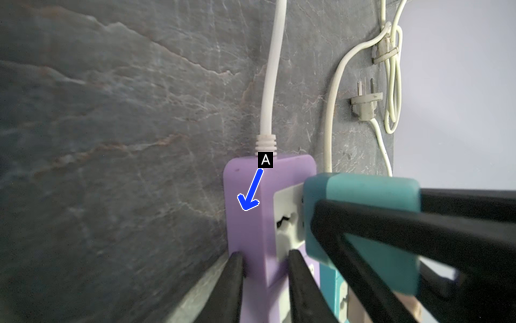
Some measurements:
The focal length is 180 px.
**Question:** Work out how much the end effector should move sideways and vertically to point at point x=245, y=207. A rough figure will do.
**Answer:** Left: 1 cm, then up: 3 cm.

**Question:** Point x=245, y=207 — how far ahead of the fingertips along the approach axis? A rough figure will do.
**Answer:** About 1 cm.

